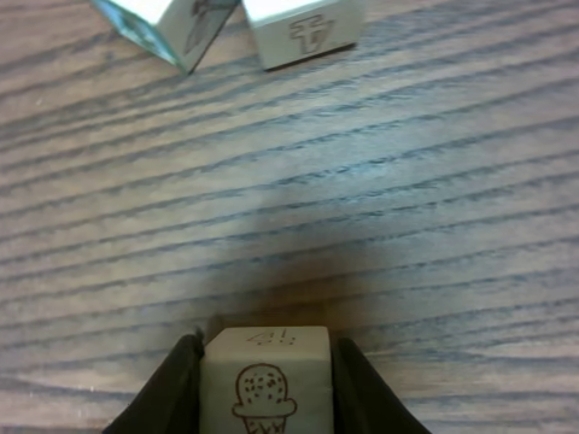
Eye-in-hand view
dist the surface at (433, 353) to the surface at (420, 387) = 1.0 centimetres
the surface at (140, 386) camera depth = 11.8 centimetres
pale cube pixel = (264, 392)
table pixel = (442, 181)
